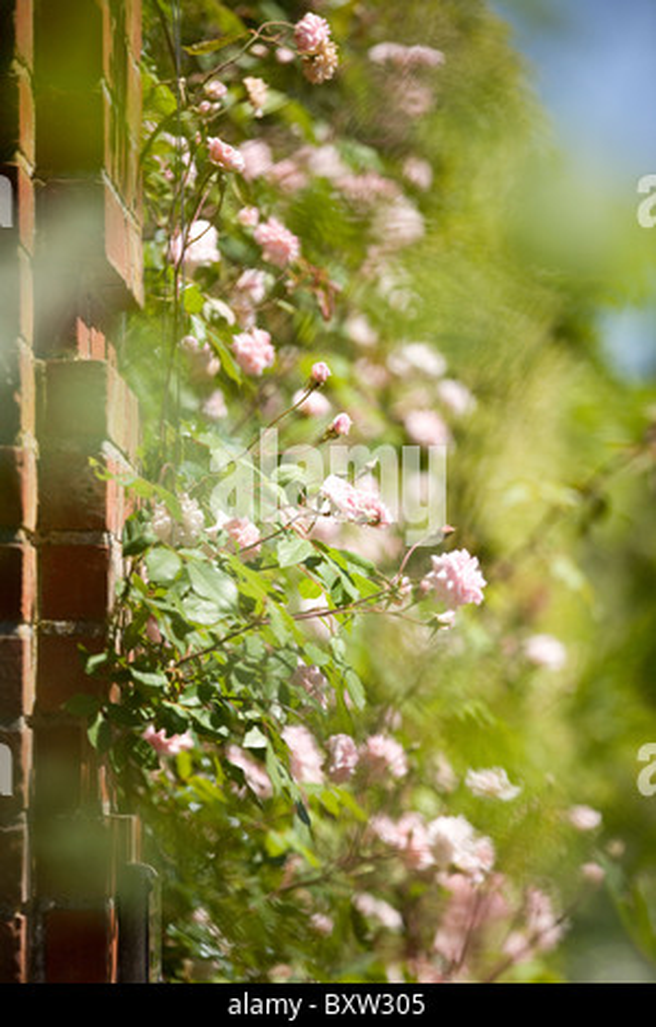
<question>I need to know which of the cluster of pink roses at (315, 49) and the surface at (545, 829) is farther from the camera. Answer in JSON.</question>
<answer>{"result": "surface at (545, 829)"}</answer>
<question>Give me the direct distance from the cluster of pink roses at (315, 49) to the pink rose flower at (355, 503). [feet] Answer in JSON.</question>
<answer>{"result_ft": 1.1}</answer>
<question>How far into the scene is the pink rose flower at (355, 503), counting from the camera in feet? Answer in JSON.</question>
<answer>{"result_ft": 3.7}</answer>
